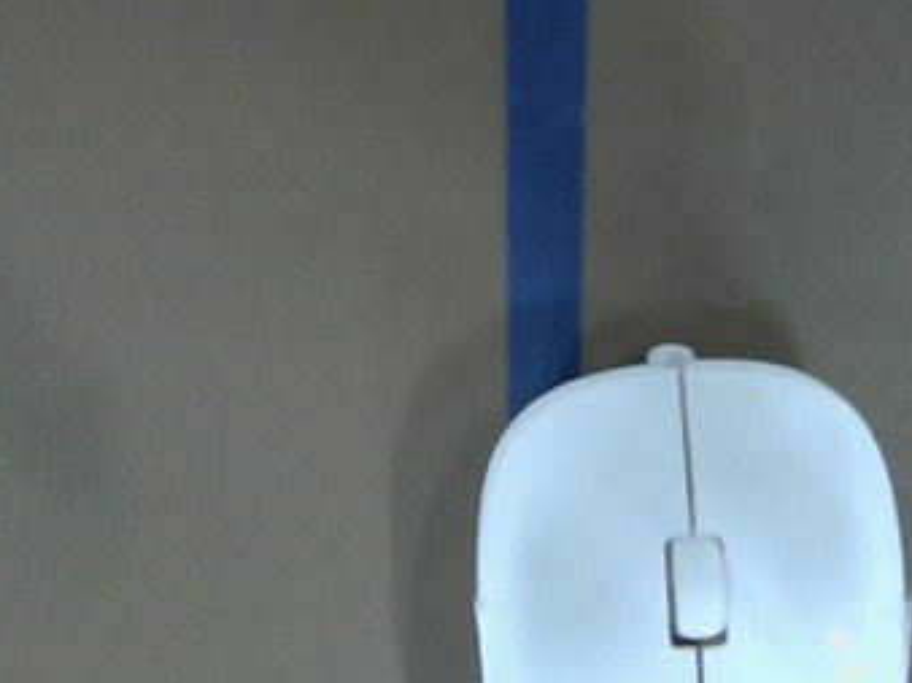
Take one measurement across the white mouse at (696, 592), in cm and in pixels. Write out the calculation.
Real span ≈ 5.6 cm
Opposite edges: (478, 592), (905, 592)
Apparent span = 905 - 478 = 427 px
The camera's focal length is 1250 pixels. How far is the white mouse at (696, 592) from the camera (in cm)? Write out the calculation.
Distance = focal length × real span / apparent span = 1250 × 5.6 / 427 = 16.4 cm
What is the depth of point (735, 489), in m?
0.159
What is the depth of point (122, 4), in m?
0.146
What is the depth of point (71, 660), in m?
0.182
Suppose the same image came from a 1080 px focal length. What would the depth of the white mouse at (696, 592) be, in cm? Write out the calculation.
Distance = focal length × real span / apparent span = 1080 × 5.6 / 427 = 14.2 cm
